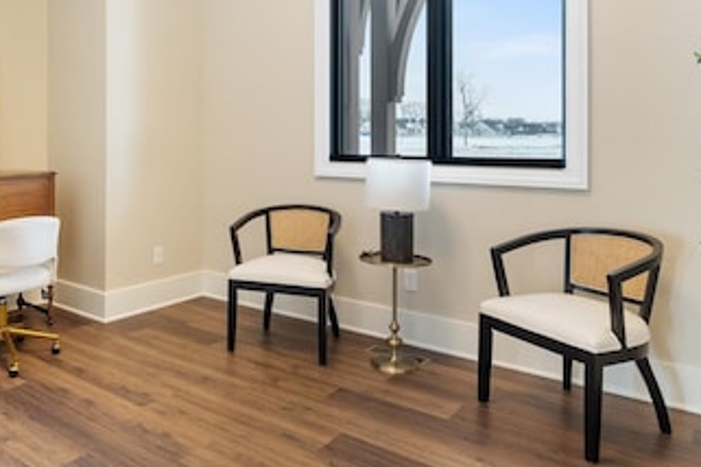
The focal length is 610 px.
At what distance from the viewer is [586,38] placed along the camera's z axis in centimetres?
314

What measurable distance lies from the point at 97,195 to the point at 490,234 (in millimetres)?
2453

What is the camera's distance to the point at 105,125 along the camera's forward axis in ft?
12.4

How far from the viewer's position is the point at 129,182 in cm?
400

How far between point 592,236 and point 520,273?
1.40 feet

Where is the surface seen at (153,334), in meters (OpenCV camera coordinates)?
(-1.21, 0.62, 3.71)

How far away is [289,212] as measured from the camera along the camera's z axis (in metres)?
3.99

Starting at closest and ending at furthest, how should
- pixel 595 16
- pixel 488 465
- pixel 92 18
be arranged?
pixel 488 465 < pixel 595 16 < pixel 92 18

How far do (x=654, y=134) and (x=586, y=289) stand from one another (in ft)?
2.55

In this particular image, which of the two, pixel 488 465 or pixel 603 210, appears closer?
pixel 488 465

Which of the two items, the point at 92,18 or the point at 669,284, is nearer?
the point at 669,284

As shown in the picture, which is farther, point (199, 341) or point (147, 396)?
point (199, 341)

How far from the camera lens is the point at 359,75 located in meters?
3.96

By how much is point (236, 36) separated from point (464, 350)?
2.54 metres

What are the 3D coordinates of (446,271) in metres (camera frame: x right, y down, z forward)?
(0.50, 0.19, 3.66)

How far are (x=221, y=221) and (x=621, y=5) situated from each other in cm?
284

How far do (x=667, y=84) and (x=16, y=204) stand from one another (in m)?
3.55

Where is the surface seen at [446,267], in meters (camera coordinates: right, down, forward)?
(0.50, 0.17, 3.65)

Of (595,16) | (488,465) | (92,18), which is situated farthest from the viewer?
(92,18)

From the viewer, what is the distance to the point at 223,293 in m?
4.58

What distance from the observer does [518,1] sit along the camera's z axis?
3422 millimetres

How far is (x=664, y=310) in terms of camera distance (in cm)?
317

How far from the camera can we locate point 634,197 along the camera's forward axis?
124 inches
